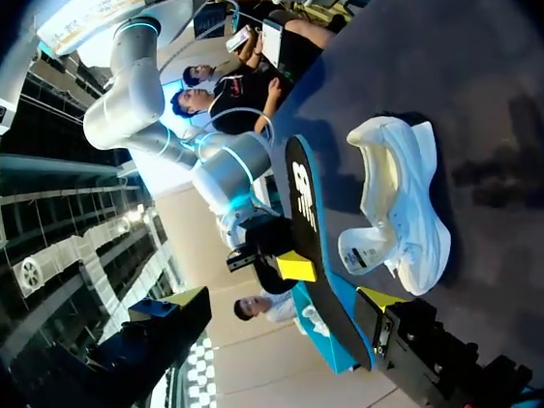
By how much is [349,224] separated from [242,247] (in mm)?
356

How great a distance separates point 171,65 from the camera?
173.1 cm

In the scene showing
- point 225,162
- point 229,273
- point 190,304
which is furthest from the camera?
point 229,273

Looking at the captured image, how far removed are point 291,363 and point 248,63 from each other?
2.816 meters

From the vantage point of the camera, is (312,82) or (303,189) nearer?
(303,189)

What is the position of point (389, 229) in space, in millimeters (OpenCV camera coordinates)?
(169, 36, 258)

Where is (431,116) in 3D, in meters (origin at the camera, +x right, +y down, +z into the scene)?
(0.221, -0.128, 0.204)

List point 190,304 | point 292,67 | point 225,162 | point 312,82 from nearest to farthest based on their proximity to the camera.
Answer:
point 190,304, point 225,162, point 312,82, point 292,67

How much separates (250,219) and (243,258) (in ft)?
0.324

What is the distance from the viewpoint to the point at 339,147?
46.3 cm

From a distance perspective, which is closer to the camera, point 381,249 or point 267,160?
point 381,249

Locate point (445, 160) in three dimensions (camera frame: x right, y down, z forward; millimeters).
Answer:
(240, -66, 204)

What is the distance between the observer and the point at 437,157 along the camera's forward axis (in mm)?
217

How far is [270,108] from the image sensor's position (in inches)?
44.49

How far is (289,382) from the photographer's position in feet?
4.588

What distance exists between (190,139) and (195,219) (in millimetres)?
1883

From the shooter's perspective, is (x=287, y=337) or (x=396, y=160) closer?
(x=396, y=160)

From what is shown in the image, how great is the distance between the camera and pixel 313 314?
0.700 metres

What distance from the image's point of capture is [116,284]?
3.777 metres

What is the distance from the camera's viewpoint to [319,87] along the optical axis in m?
0.448

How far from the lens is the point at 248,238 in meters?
0.262

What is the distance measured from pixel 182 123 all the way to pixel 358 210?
163.8cm

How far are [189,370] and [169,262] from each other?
3631 mm
